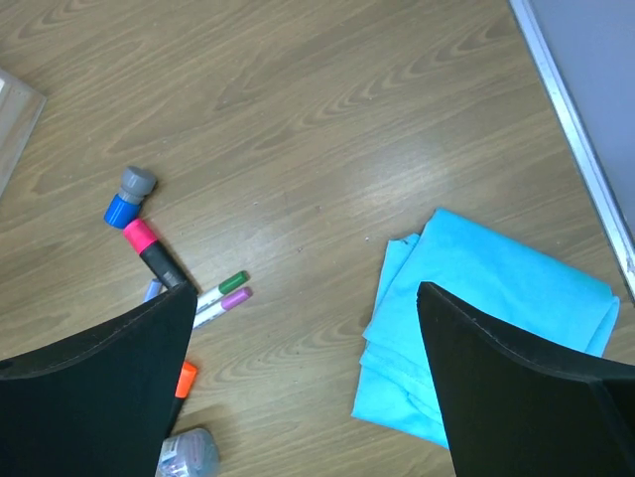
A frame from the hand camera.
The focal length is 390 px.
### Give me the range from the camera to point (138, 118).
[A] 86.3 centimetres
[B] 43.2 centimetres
[B]

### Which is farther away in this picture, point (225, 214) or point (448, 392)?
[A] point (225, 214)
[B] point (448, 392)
[A]

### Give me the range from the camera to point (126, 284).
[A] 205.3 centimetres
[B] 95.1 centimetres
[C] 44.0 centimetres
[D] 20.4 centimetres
[C]

